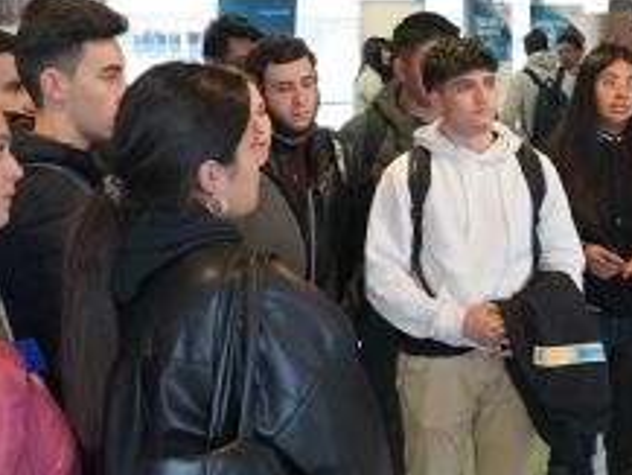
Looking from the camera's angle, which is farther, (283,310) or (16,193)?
(16,193)

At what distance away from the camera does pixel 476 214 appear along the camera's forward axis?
3.33 metres

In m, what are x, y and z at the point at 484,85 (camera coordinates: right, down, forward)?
(0.39, -0.35, 3.33)

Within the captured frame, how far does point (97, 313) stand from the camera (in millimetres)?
1928

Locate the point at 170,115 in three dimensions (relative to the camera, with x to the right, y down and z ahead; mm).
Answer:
(-185, -158, 1893)

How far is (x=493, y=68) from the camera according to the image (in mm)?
3326

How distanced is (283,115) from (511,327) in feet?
2.93

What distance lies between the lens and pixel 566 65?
322 inches

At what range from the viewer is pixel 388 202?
3370 mm

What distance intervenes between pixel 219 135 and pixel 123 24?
0.95 m

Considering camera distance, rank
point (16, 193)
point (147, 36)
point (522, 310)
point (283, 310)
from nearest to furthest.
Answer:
point (283, 310) → point (16, 193) → point (522, 310) → point (147, 36)

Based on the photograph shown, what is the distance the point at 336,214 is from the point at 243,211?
1848 millimetres

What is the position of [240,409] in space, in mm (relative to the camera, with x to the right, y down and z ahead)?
(-90, 209, 1806)

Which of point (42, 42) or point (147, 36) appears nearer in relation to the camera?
point (42, 42)

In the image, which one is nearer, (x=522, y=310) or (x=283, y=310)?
(x=283, y=310)

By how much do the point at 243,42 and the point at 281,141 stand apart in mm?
629

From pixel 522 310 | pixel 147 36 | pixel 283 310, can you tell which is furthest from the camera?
pixel 147 36

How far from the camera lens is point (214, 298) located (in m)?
1.80

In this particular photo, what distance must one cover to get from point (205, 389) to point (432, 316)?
1505 millimetres

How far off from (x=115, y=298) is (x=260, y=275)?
212 millimetres

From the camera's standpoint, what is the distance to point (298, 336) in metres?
1.82

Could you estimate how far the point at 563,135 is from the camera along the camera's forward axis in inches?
154

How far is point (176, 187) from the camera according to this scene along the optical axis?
74.5 inches
